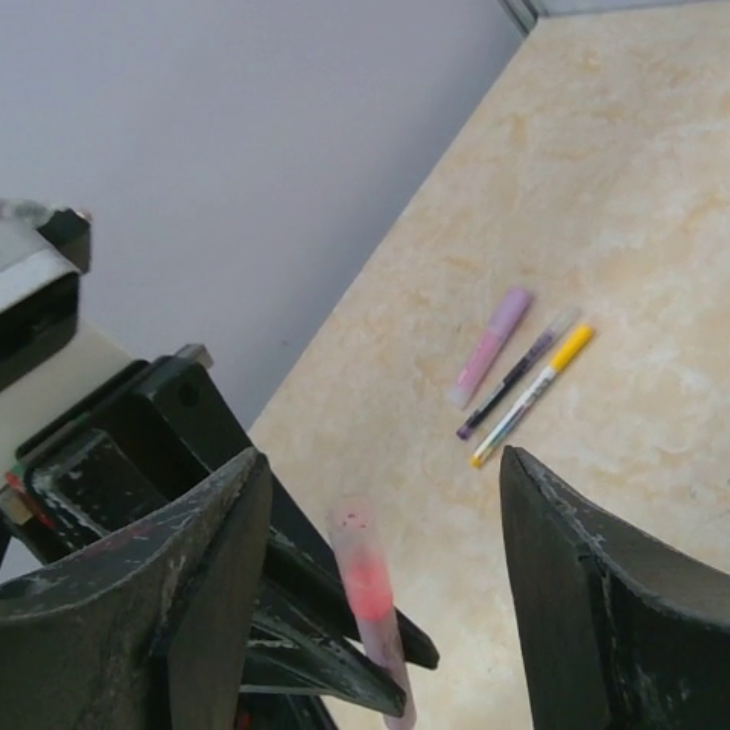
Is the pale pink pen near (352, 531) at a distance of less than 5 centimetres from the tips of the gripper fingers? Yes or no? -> yes
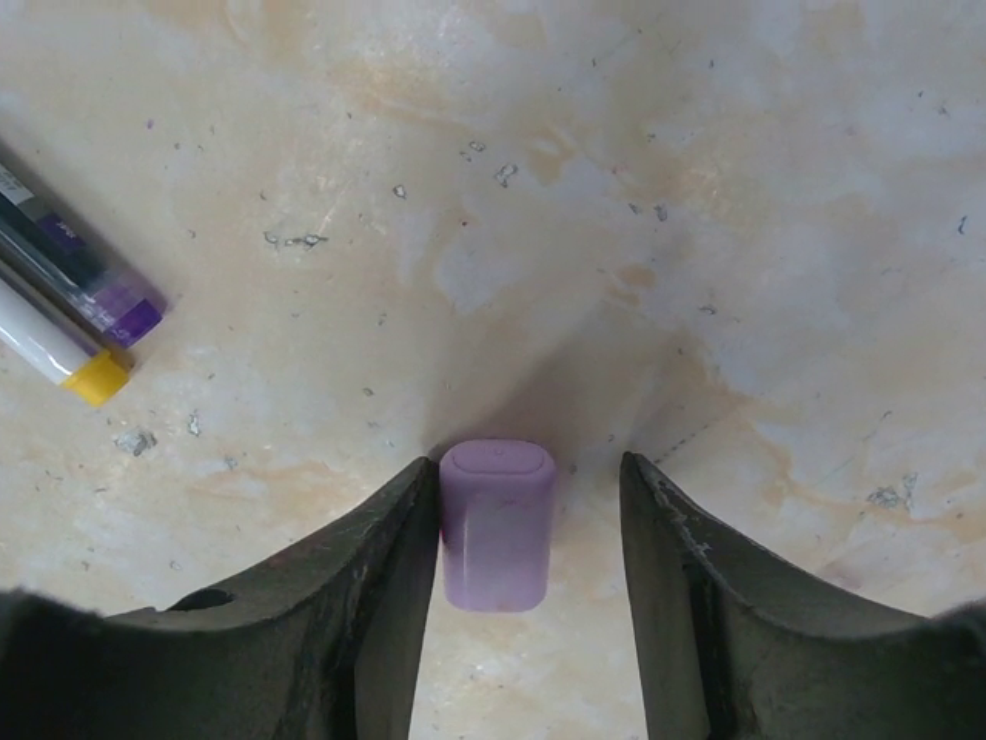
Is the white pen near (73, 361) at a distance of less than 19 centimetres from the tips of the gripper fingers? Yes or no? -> yes
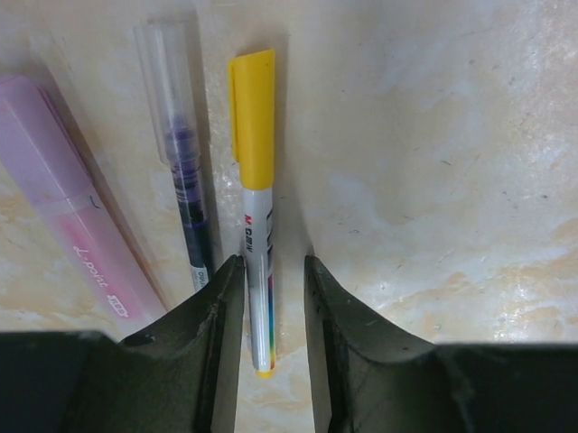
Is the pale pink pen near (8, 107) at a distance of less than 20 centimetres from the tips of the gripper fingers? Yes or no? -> yes
